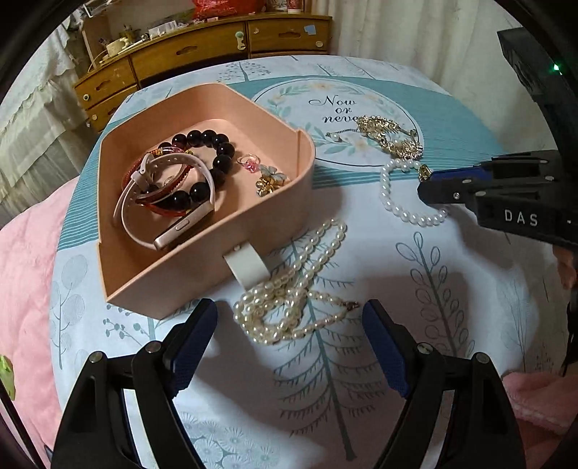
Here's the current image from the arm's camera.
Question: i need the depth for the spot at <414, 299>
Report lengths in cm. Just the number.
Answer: 12.2

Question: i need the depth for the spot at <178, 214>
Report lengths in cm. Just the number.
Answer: 14.1

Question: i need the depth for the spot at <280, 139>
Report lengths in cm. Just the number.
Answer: 13.7

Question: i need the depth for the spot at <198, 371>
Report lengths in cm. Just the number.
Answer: 10.4

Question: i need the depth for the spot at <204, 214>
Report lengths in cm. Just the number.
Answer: 12.2

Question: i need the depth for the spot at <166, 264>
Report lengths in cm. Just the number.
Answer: 8.3

